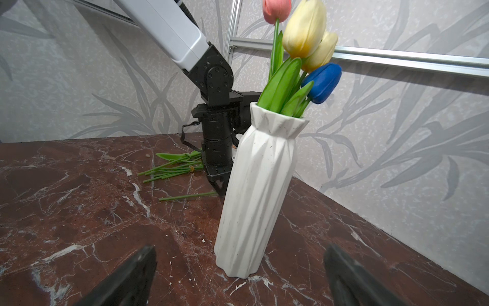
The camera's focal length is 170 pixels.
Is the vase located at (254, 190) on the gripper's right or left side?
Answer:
Right.
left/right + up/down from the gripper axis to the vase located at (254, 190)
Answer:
22 millimetres right / 45 millimetres down.
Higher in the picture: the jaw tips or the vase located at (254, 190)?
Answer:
The vase located at (254, 190).
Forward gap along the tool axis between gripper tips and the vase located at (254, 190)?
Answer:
108 millimetres.
